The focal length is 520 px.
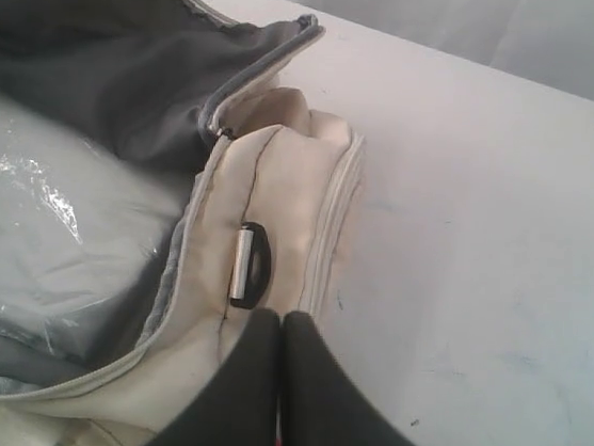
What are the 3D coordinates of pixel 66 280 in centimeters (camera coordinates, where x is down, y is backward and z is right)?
(3.6, -33.4, -14.7)

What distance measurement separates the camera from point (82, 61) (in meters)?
0.389

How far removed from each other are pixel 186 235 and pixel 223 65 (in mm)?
155

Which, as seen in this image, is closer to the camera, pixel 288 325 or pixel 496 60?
pixel 288 325

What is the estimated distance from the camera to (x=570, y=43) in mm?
647

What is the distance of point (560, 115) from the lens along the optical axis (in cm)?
58.8

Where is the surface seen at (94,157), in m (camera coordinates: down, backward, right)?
(-0.050, -0.397, -0.154)

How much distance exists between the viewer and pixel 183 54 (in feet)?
1.290

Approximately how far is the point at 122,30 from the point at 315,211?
0.830ft

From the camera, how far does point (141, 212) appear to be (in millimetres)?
379

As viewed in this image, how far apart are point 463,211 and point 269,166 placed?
253 mm

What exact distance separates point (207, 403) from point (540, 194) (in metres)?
0.512

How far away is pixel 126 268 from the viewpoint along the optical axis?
0.350m

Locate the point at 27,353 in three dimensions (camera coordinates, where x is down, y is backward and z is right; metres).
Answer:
(0.065, -0.264, -0.135)

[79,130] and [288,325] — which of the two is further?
[79,130]

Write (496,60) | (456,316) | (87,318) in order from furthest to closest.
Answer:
(496,60) > (456,316) > (87,318)

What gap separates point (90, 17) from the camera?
425mm

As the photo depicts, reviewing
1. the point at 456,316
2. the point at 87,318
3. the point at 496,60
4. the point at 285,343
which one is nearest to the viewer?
the point at 285,343

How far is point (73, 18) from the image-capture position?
41.7 cm

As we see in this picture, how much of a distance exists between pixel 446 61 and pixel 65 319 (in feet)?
1.647

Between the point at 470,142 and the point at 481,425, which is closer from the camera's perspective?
the point at 481,425

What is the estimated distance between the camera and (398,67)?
605 mm

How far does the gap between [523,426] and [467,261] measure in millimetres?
137
